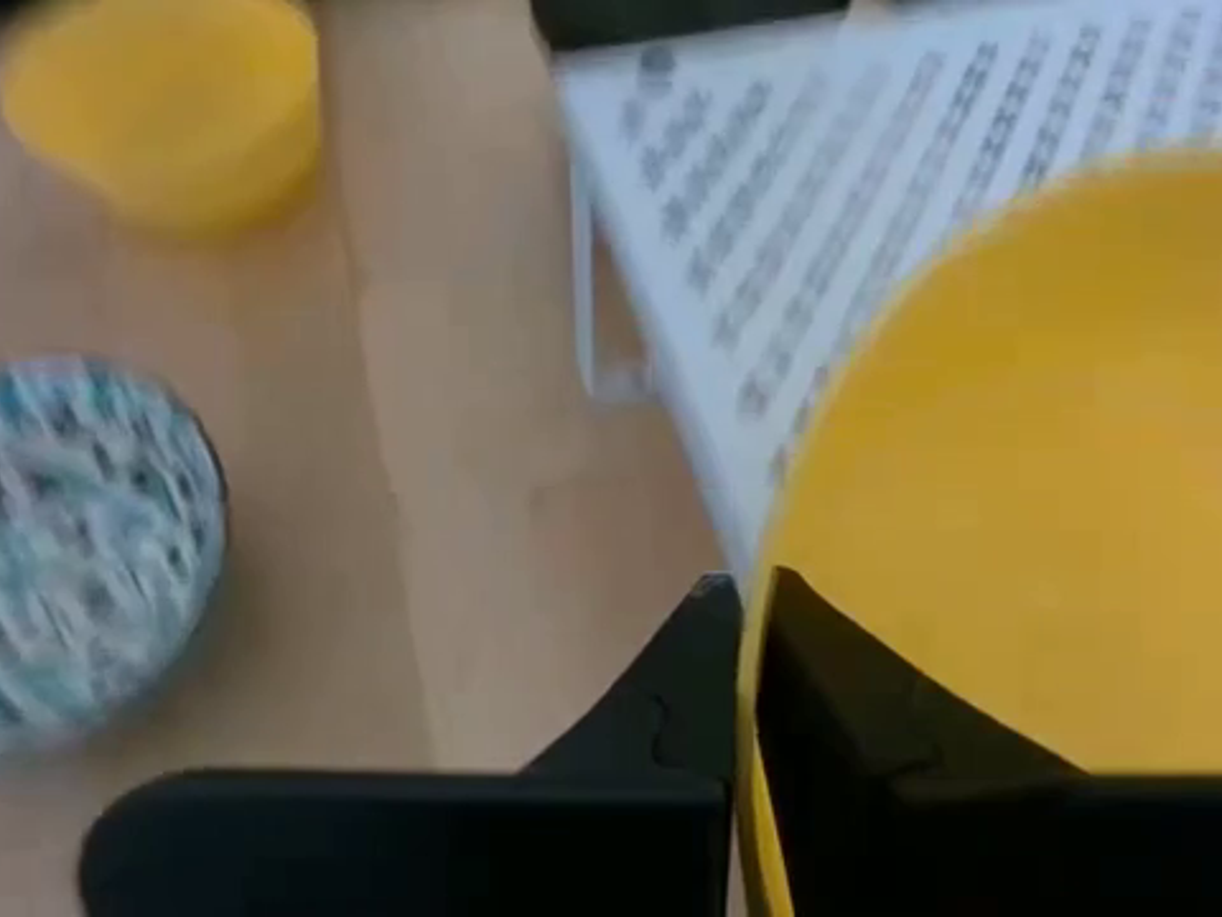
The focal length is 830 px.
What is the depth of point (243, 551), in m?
0.286
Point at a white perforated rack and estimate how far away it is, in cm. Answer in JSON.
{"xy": [795, 149], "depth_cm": 19.9}
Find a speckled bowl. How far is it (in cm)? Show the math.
Location: (31, 495)
Edge pixels: (31, 362), (31, 752)
Apparent size = 752 - 362 = 390 px
True size ≈ 11.5 cm
Distance from the camera = focal length · true size / apparent size = 830 · 11.5 / 390 = 24.5 cm
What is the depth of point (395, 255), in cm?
35.2
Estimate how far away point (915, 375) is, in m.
0.122
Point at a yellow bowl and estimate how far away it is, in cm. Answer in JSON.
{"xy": [156, 87], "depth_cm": 36.0}
